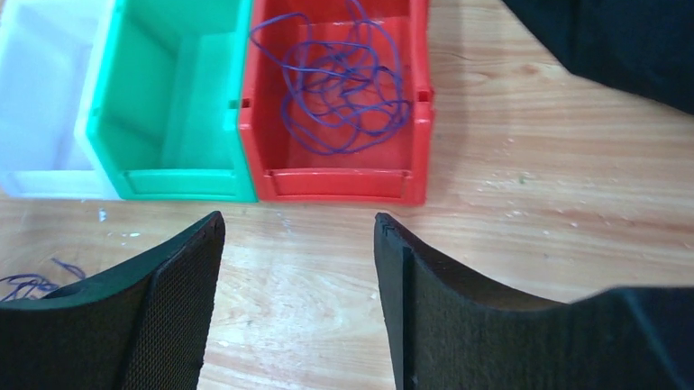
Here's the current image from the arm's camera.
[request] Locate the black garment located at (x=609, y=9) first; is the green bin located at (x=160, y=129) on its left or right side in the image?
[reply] left
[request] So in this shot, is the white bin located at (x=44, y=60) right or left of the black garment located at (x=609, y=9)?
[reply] left
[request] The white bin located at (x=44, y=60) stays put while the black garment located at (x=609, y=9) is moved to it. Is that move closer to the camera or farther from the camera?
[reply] farther
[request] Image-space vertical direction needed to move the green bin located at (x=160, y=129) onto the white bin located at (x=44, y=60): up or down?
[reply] up
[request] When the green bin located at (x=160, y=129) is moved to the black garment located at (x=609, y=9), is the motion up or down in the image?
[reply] up
